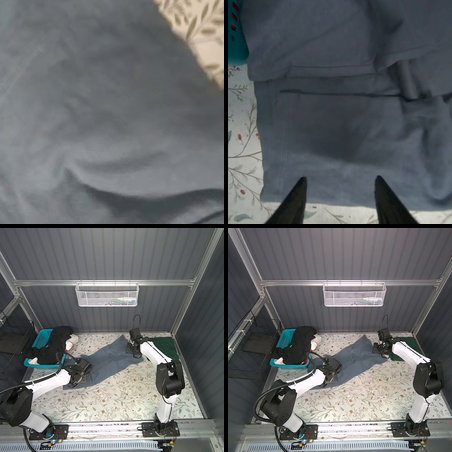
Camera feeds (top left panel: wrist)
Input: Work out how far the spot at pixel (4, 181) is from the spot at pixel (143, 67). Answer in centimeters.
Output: 12.1 centimeters.
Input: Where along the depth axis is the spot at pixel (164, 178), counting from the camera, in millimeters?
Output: 191 millimeters.
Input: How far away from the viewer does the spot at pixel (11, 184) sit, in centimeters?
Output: 21.1 centimeters.
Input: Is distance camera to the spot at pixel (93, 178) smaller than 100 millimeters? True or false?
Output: False.
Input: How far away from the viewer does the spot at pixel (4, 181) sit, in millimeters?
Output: 213 millimeters.
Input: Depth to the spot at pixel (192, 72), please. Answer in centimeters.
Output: 20.7 centimeters.
